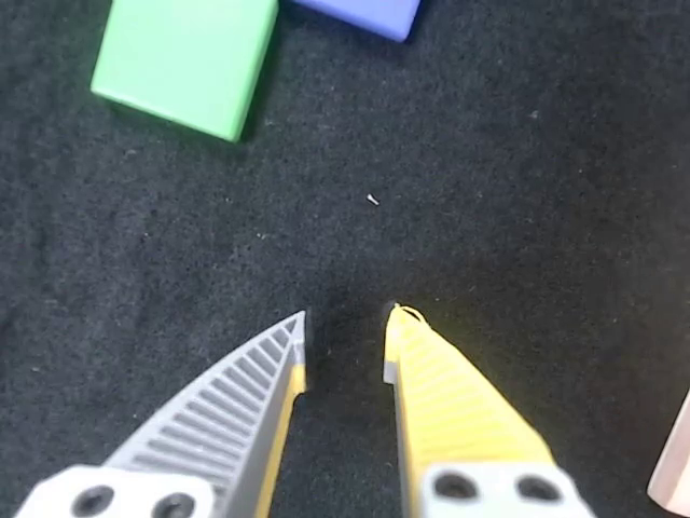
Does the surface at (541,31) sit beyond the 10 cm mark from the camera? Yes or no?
yes
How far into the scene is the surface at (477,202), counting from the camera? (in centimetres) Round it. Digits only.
13
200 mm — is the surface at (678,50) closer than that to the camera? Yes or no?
yes
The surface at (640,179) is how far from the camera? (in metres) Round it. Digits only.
0.14
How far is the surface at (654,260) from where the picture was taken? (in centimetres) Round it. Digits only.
14
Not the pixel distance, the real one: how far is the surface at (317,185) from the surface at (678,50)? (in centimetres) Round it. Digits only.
11
